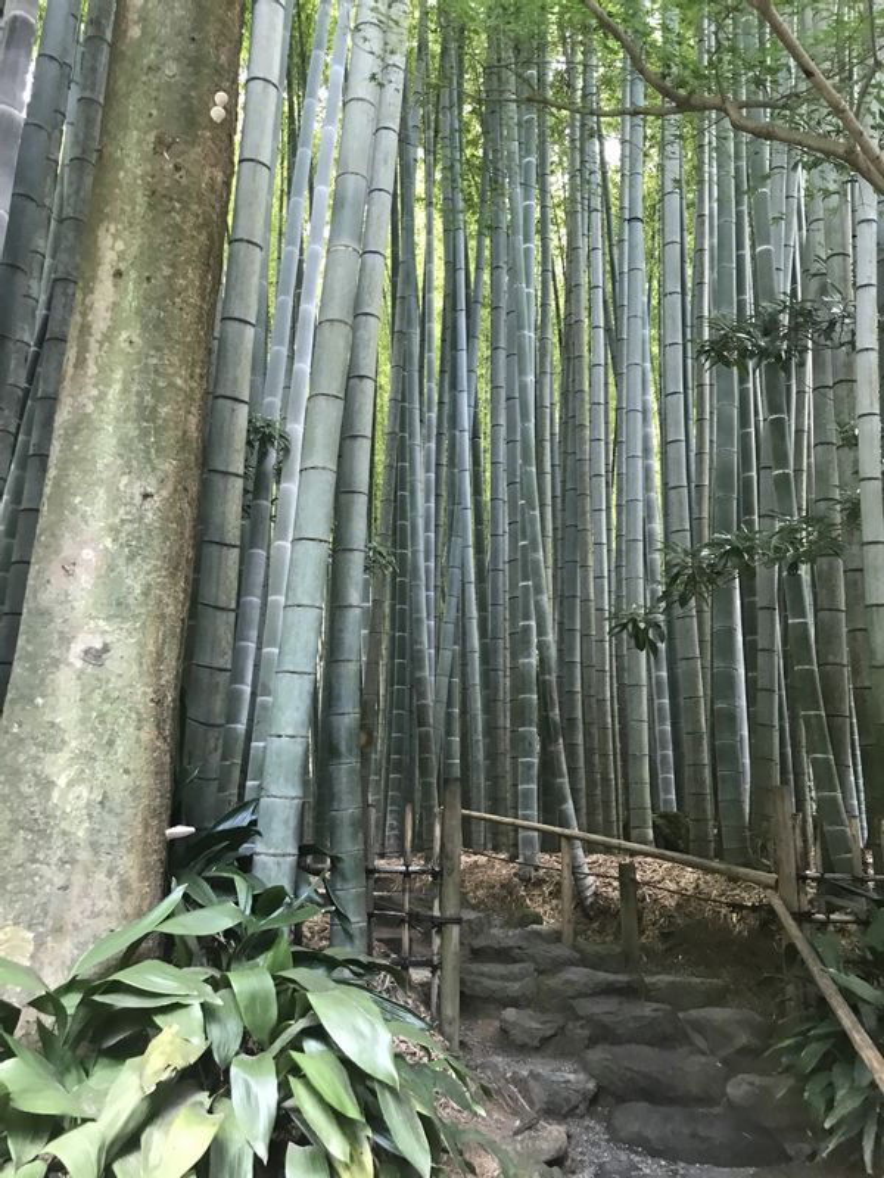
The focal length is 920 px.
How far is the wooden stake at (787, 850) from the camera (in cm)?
284.0
